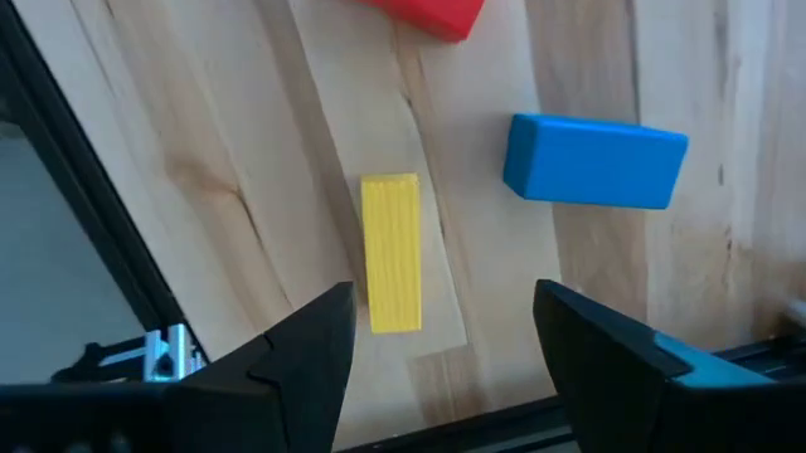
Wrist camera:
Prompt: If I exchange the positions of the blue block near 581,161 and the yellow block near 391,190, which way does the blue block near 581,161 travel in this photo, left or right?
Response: Left

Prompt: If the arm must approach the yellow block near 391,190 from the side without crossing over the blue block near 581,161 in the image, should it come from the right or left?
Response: Left

